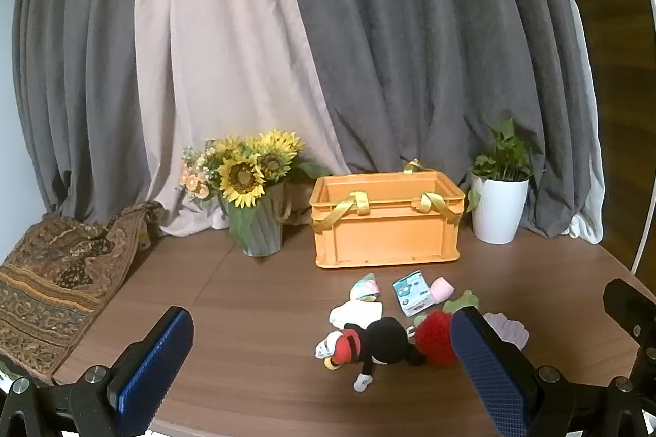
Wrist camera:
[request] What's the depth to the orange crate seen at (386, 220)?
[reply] 56.2 cm
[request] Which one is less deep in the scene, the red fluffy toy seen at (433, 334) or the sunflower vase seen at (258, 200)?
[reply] The red fluffy toy
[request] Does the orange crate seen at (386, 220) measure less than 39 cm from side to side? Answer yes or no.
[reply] Yes
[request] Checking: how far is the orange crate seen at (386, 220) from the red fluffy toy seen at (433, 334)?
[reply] 25.1 cm
